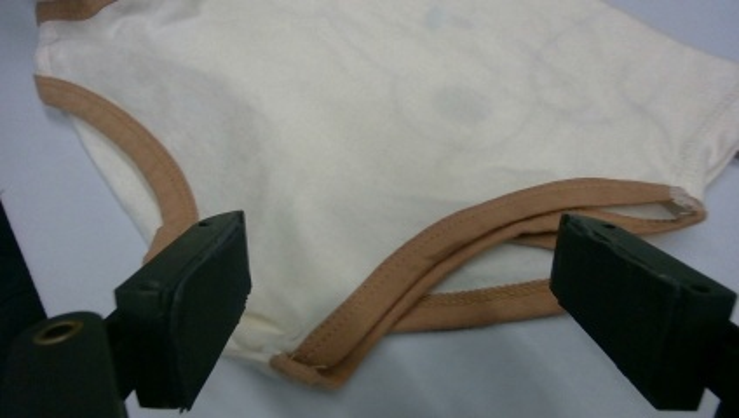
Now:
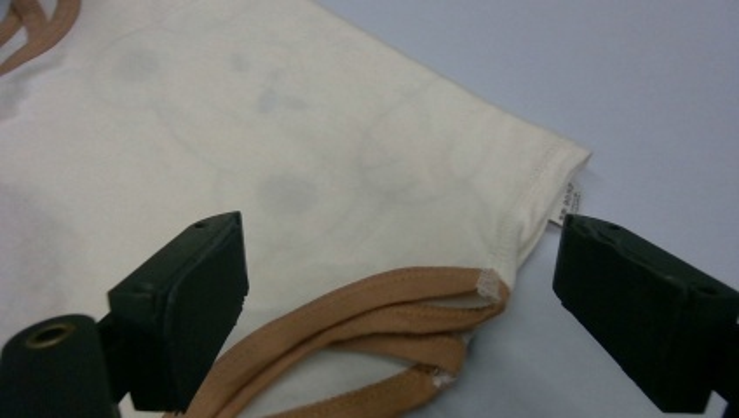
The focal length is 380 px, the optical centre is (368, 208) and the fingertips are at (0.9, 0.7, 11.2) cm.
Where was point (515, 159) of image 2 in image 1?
[698, 90]
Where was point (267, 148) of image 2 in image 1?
[439, 61]
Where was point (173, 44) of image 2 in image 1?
out of view
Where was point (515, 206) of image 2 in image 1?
[700, 132]
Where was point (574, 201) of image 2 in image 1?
out of view
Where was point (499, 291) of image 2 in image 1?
[695, 203]
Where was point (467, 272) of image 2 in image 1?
[654, 186]
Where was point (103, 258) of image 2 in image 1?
[295, 143]
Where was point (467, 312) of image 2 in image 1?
[647, 223]
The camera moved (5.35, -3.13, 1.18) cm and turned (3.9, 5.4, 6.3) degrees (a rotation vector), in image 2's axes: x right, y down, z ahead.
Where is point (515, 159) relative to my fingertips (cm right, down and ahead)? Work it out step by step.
Same point in image 1: (698, 90)
Lens distortion: small
Without the rotation = (698, 90) rotated by (-3.9, -5.4, -6.3) degrees = (622, 95)
Parallax in x = 622 - 515 = 107 px
Pixels from centre = 622 - 368 = 254 px
Depth = (focal length * move right - pixels from centre * move ahead) / parallax = (380 * 5.35 - 254 * 1.18) / 107 = (2033 - 299.72) / 107 = 1733.28 / 107 = 16.2 cm
Right of the camera = (x - centre x) * depth / focal length = (515 - 368) * 16.2 / 380 = 6.3 cm
Down from the camera = (y - centre y) * depth / focal length = (159 - 208) * 16.2 / 380 = -2.1 cm
Offset = (right, down, depth) - fingertips = (6.3, -2.1, 16.2) - (0.9, 0.7, 11.2) = (5.4, -2.8, 5.0) cm
Between the fingers? no
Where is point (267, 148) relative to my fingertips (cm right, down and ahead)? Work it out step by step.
Same point in image 1: (439, 61)
Lens distortion: small
Without the rotation = (439, 61) rotated by (-3.9, -5.4, -6.3) degrees = (387, 87)
Parallax in x = 387 - 267 = 120 px
Pixels from centre = 387 - 368 = 19 px
Depth = (focal length * move right - pixels from centre * move ahead) / parallax = (380 * 5.35 - 19 * 1.18) / 120 = (2033 - 22.42) / 120 = 2010.58 / 120 = 16.8 cm
Right of the camera = (x - centre x) * depth / focal length = (267 - 368) * 16.8 / 380 = -4.5 cm
Down from the camera = (y - centre y) * depth / focal length = (148 - 208) * 16.8 / 380 = -2.7 cm
Offset = (right, down, depth) - fingertips = (-4.5, -2.7, 16.8) - (0.9, 0.7, 11.2) = (-5.4, -3.4, 5.6) cm
Between the fingers? no
